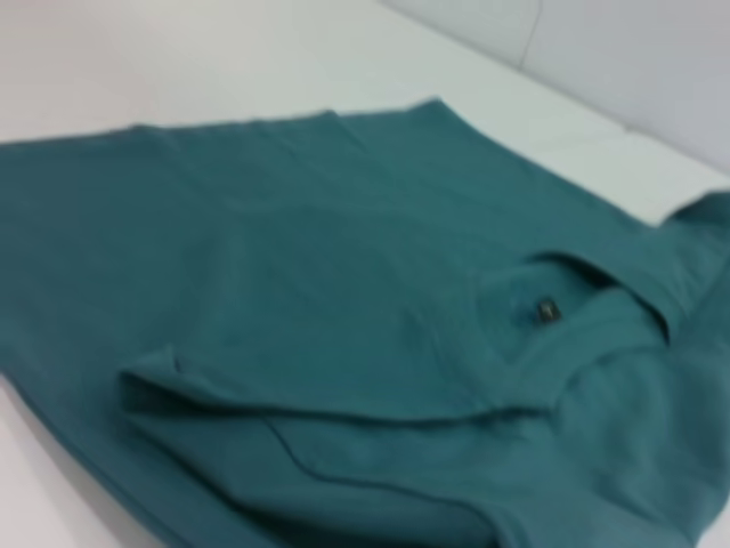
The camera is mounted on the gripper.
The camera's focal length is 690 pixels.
[request] is the spot at [459, 460] closer than 30 inches to the camera
Answer yes or no.
[reply] Yes
[request] Please tell me the depth of the spot at [493, 376] as seen from the camera. [inches] Just the number.
[reply] 14.3
[request] Is it the spot at [407, 324] or the spot at [323, 150] that's farther from the camera?
[reply] spot at [323, 150]
[request] Please identify which of the spot at [586, 394] and the spot at [181, 183] is nearest the camera.
[reply] spot at [586, 394]
